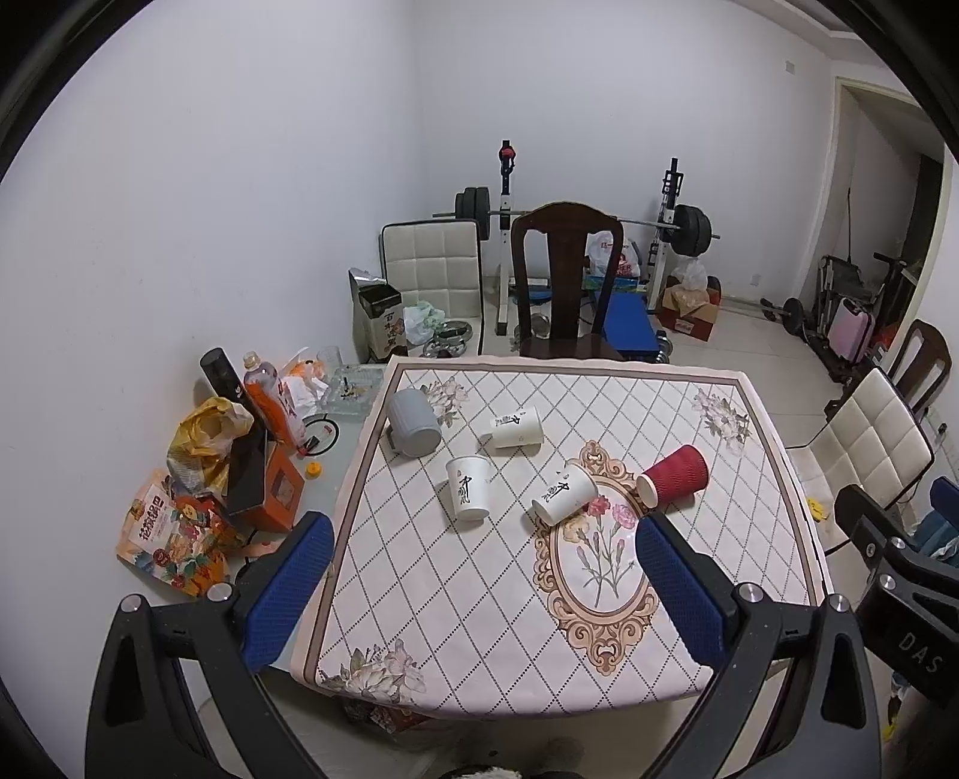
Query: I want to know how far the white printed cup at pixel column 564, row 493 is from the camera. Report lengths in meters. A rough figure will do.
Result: 0.55m
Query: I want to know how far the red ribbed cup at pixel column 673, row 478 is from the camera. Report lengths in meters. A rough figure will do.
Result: 0.55m
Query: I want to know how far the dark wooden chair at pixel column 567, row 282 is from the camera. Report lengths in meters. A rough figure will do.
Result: 1.35m
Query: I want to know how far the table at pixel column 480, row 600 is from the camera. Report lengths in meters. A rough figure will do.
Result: 0.50m
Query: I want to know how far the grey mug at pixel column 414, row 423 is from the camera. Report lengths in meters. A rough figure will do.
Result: 0.65m
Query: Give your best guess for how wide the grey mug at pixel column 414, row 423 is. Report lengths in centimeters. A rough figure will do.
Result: 10cm
